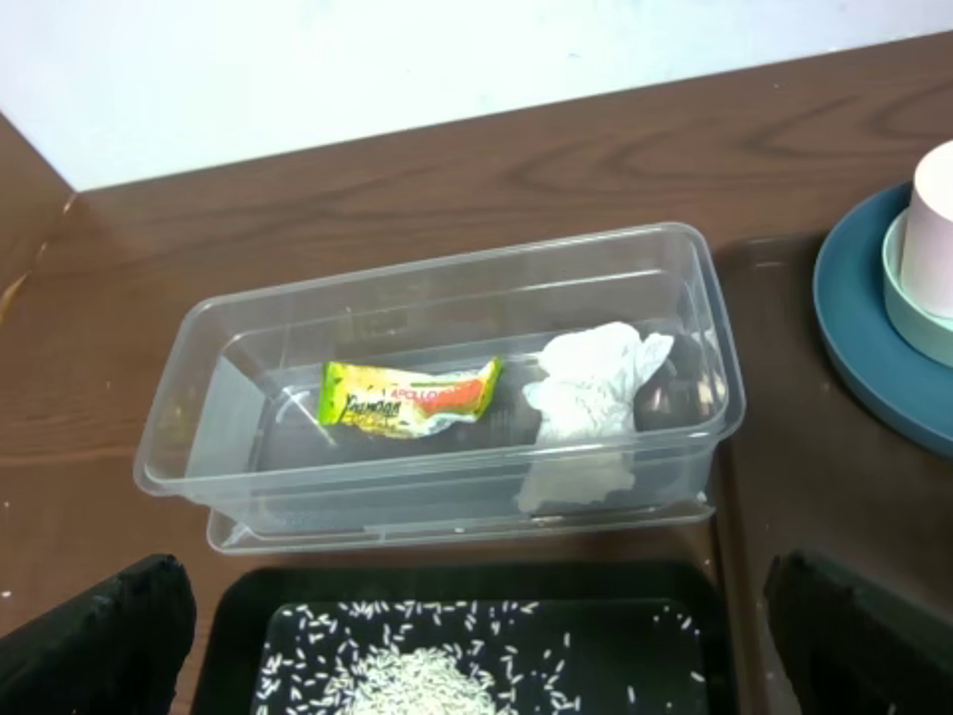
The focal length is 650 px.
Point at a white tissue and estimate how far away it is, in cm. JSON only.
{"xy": [600, 364], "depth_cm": 39.4}
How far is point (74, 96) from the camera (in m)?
0.64
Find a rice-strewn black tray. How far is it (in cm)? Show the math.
Position in the image: (632, 648)
Endpoints: (211, 639), (725, 637)
Size in pixels = √((725 - 211)² + (639 - 637)²) = 514 px
Physical size ≈ 27.9 cm
Depth = focal length × physical size / size in pixels = 650 × 27.9 / 514 = 35.3 cm
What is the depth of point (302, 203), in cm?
62.0
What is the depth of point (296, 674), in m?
0.36
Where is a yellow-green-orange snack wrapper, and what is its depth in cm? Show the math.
Position in the image: (398, 404)
Endpoints: (408, 372), (410, 438)
Size in pixels = √((410 - 408)² + (438 - 372)²) = 66 px
Physical size ≈ 4.5 cm
Depth = focal length × physical size / size in pixels = 650 × 4.5 / 66 = 44.3 cm
